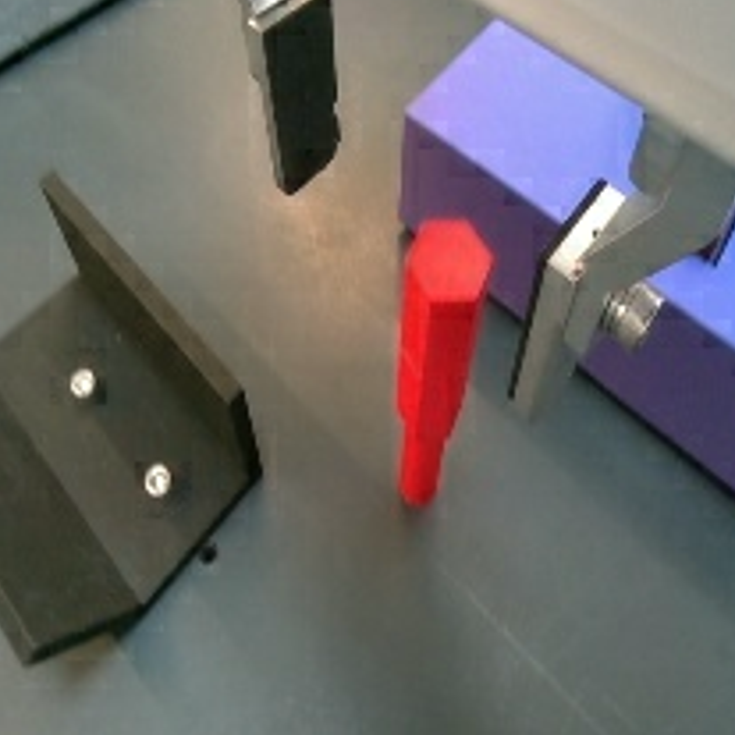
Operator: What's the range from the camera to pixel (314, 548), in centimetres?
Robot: From where the picture was taken, pixel (314, 548) is about 21.1cm away.
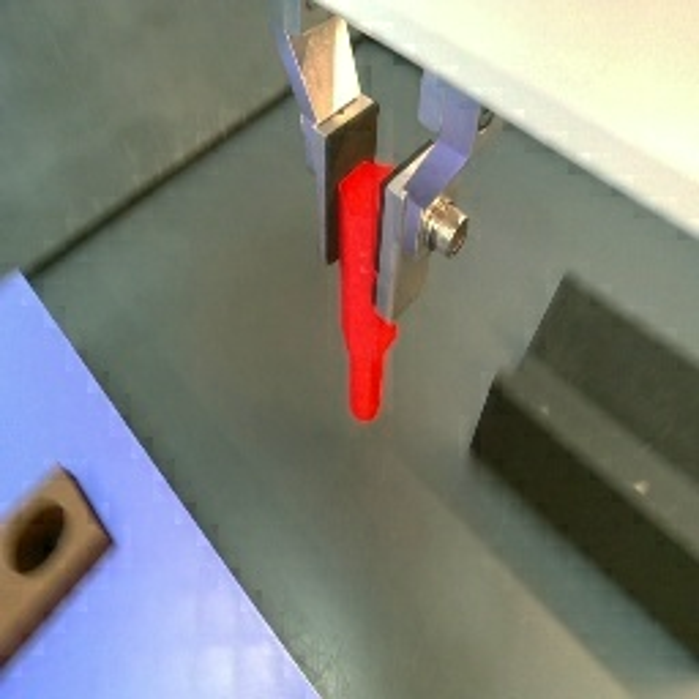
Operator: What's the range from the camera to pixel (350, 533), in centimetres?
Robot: From where the picture was taken, pixel (350, 533) is about 20.6cm away.
